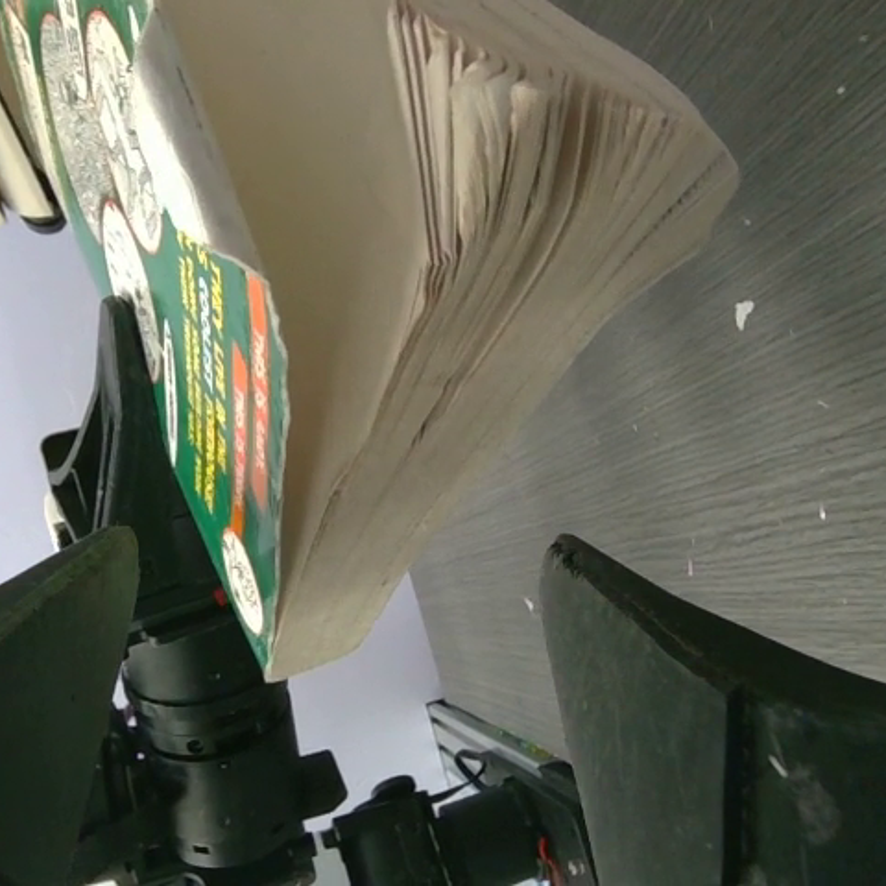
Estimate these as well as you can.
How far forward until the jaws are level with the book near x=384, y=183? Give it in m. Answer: ~0.006 metres
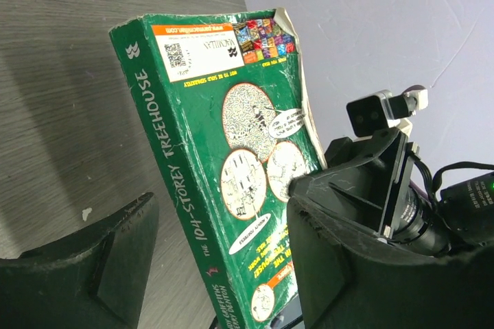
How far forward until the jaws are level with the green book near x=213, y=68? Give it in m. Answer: ~0.067 metres
